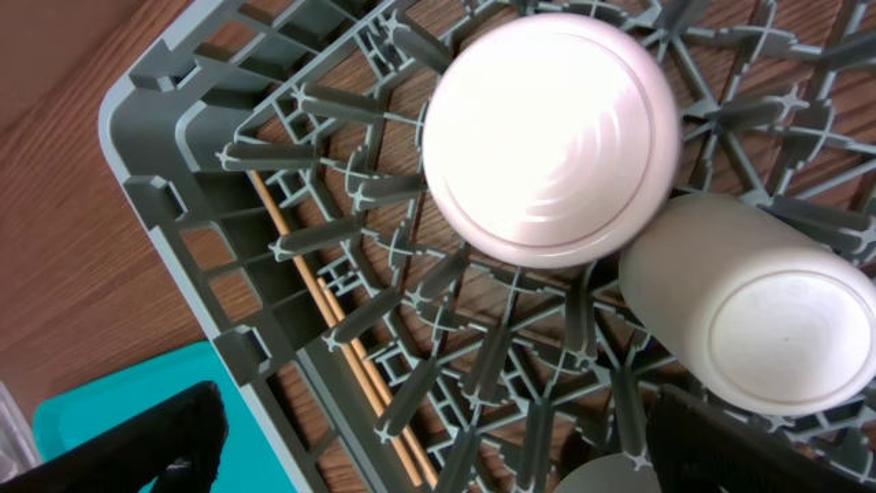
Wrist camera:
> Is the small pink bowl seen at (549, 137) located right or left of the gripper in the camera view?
Right
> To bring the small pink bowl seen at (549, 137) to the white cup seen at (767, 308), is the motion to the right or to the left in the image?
Right
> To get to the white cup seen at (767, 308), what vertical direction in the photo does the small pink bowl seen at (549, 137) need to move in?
Down
